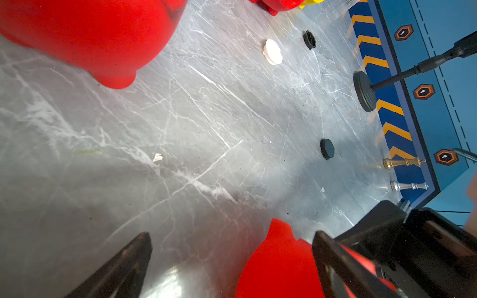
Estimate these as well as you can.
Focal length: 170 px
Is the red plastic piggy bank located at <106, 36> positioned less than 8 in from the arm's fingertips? Yep.
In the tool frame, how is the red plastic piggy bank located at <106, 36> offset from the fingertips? Left by 2.2 in, then up by 3.8 in, then forward by 0.9 in.
